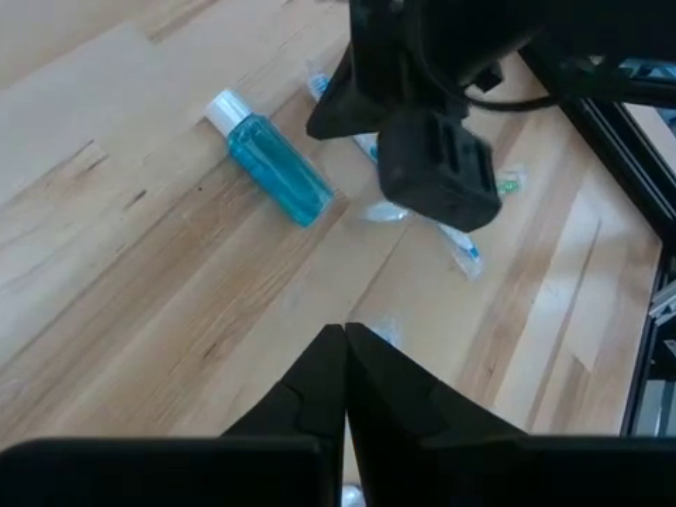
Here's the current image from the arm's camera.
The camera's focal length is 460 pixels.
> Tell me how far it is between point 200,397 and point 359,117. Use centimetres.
Roughly 16.7 cm in a straight line.
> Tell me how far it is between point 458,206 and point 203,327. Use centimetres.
Roughly 14.4 cm in a straight line.
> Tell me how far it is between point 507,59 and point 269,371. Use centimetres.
Roughly 39.6 cm in a straight line.
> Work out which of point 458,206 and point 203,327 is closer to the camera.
Point 458,206, I think.
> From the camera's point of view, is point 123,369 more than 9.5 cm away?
Yep
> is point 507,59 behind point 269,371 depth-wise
Yep
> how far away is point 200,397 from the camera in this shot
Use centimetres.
22.9 cm, roughly.
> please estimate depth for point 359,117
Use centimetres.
Its depth is about 24.1 cm.
